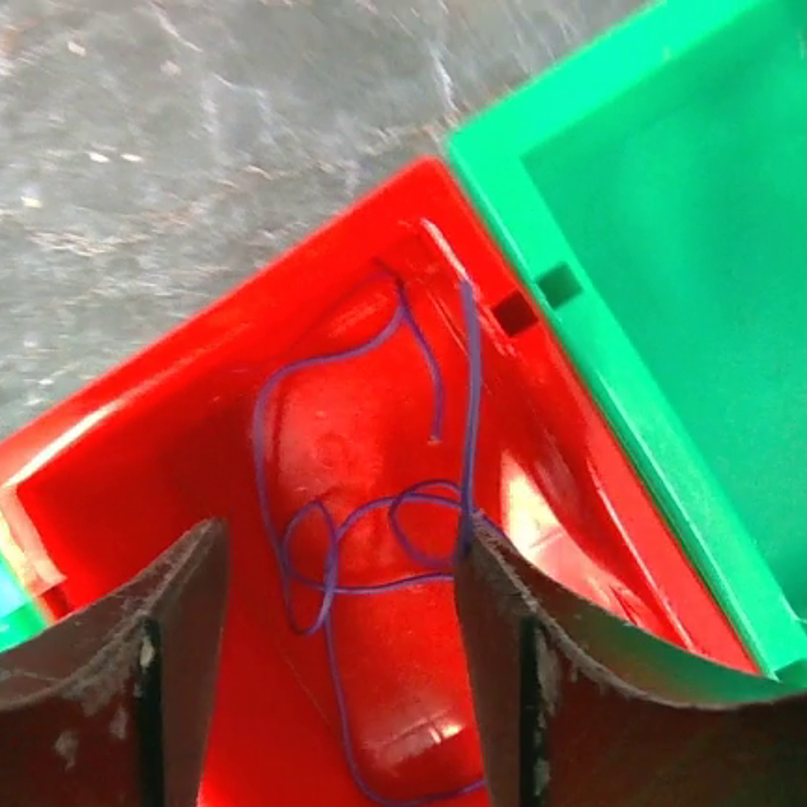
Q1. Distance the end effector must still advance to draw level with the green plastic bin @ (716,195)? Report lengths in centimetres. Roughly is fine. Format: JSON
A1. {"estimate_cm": 10}

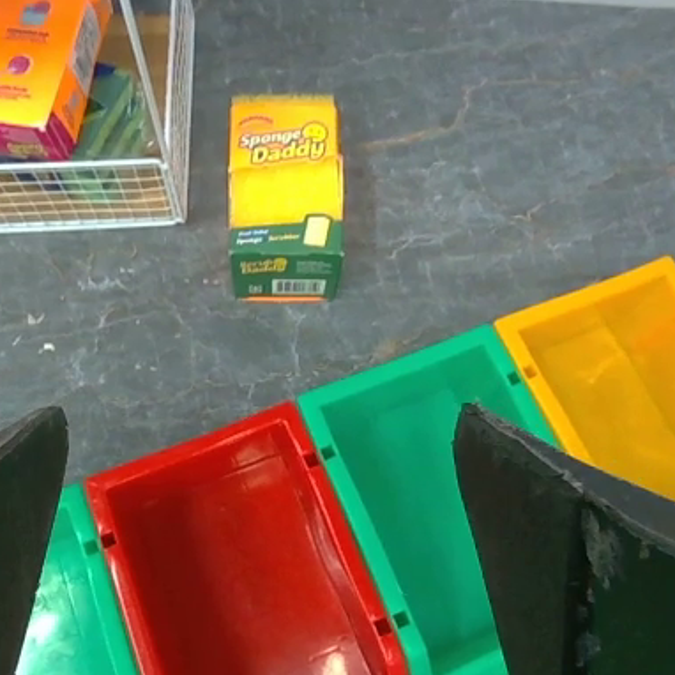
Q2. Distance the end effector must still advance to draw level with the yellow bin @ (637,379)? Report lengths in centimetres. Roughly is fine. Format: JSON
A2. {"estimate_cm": 18}

